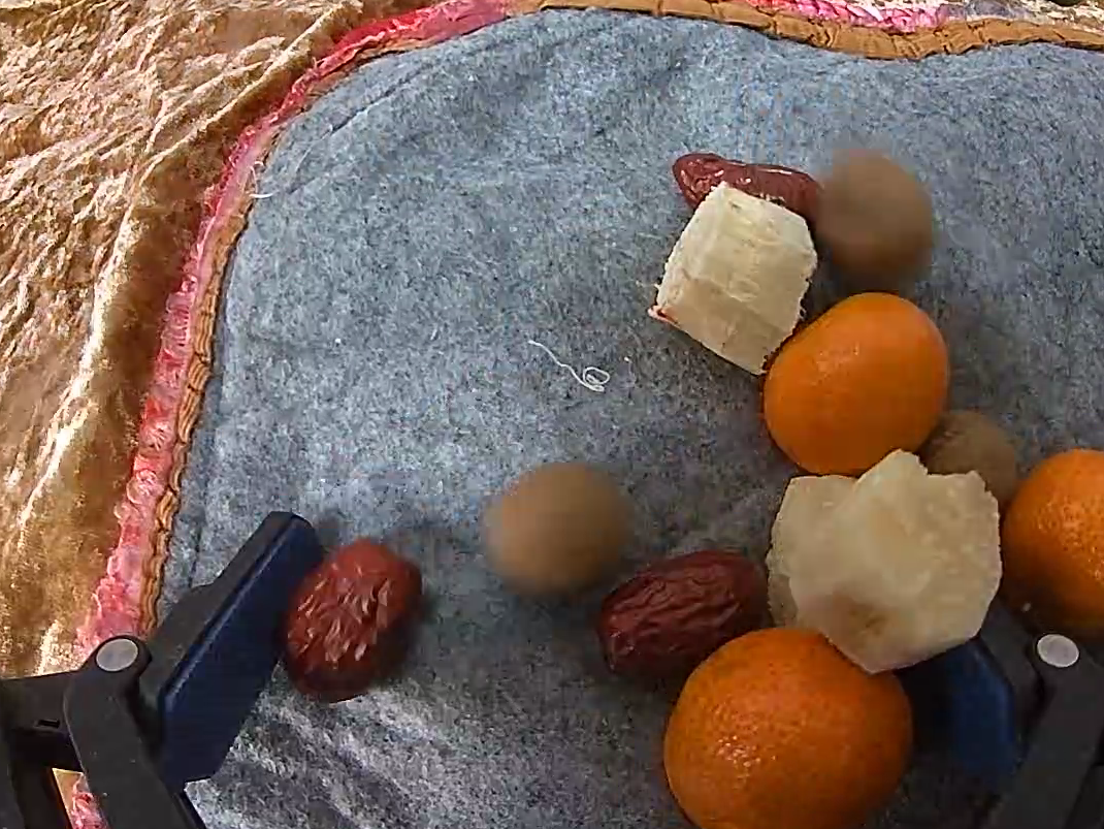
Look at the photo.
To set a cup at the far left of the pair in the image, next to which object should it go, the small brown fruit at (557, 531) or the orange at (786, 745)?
The small brown fruit.
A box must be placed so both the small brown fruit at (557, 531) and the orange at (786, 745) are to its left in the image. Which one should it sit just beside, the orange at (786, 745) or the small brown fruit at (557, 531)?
The orange.
